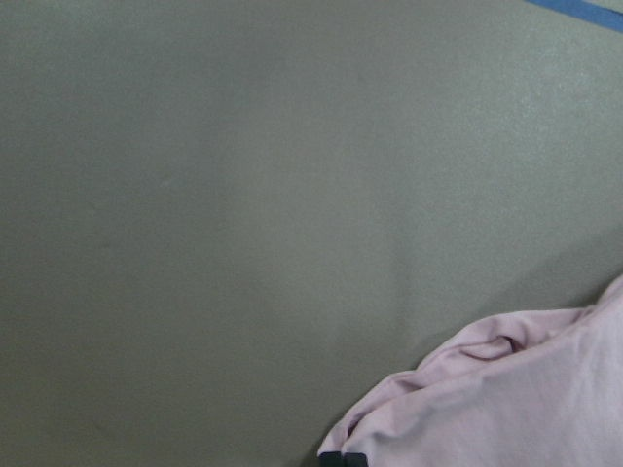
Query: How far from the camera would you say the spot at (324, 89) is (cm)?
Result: Estimated at 19.5 centimetres.
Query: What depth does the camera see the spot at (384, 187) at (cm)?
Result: Roughly 18.8 centimetres from the viewpoint.
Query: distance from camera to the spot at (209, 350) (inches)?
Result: Roughly 6.8 inches from the viewpoint.
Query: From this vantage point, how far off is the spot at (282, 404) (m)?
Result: Looks like 0.170 metres.
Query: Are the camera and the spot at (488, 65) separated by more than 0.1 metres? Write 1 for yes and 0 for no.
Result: 1
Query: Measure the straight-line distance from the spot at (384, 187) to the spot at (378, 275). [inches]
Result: It's about 1.5 inches.
